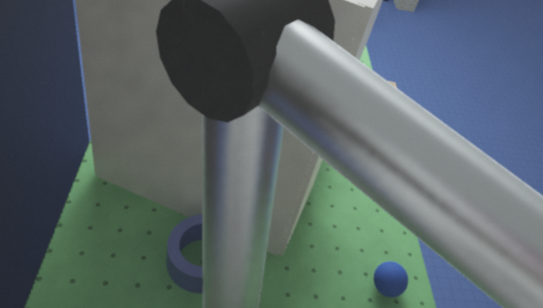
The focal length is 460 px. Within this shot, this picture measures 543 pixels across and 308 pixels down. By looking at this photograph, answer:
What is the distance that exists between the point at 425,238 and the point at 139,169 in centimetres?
62.5

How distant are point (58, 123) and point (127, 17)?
1.15 metres

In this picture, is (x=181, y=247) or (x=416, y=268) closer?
(x=181, y=247)

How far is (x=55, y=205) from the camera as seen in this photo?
5.590ft

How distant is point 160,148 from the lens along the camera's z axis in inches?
28.71

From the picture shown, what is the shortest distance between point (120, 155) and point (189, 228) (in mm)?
167

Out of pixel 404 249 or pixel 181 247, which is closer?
pixel 181 247

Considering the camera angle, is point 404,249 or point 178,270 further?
point 404,249

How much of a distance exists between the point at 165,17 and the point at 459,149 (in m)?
0.17

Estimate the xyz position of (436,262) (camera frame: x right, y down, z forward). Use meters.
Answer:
(0.711, 0.464, 2.002)

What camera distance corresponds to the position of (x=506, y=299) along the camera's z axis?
0.715 ft

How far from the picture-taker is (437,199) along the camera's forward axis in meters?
0.22

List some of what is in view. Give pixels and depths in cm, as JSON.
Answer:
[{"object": "ball", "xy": [391, 279], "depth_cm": 74.8}]

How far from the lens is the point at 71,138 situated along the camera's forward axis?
177.5 cm

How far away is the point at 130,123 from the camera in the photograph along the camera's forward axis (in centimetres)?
71.7

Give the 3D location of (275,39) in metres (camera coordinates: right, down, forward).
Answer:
(0.002, -0.061, 0.243)

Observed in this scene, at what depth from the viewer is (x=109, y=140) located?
76.4cm

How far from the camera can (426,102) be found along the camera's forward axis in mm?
2787
